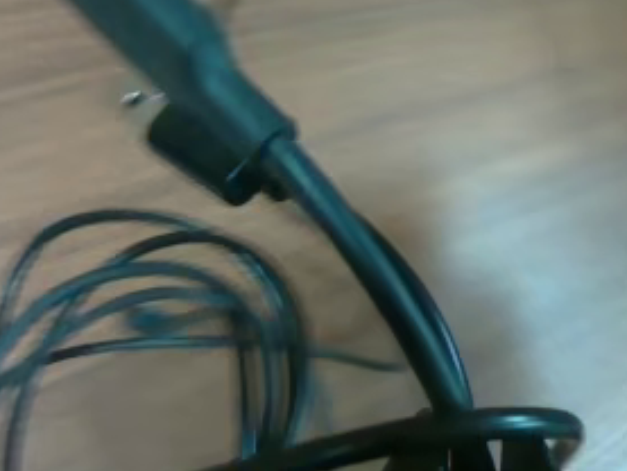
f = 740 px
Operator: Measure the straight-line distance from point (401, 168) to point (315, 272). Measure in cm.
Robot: About 7.1cm.
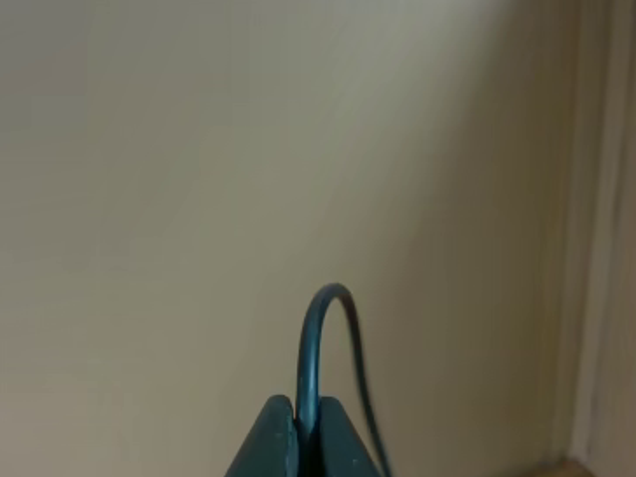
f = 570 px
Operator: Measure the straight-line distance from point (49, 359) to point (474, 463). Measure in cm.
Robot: About 53.3cm.
